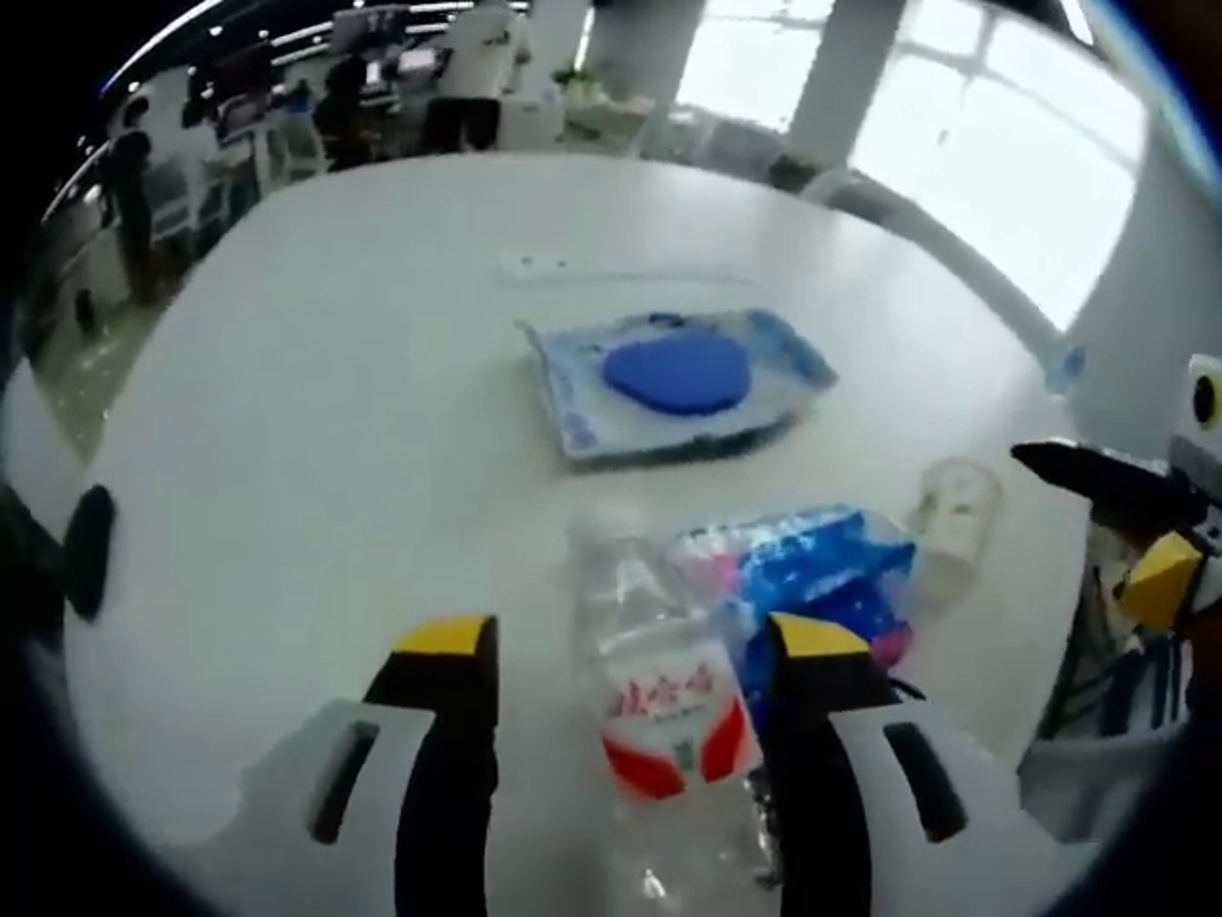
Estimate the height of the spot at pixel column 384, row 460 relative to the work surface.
roughly 0.0 centimetres
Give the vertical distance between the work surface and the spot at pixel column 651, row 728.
roughly 5.3 centimetres
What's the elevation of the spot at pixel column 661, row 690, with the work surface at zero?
roughly 5.3 centimetres
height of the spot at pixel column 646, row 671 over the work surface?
roughly 5.1 centimetres
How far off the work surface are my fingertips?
roughly 4.9 centimetres
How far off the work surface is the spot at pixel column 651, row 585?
roughly 4.3 centimetres
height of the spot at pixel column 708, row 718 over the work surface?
roughly 5.3 centimetres
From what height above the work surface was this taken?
roughly 17.5 centimetres
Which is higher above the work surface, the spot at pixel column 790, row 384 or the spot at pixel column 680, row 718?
the spot at pixel column 680, row 718
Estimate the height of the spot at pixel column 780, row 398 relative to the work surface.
roughly 1.7 centimetres
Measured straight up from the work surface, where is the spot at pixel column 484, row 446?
roughly 0.0 centimetres
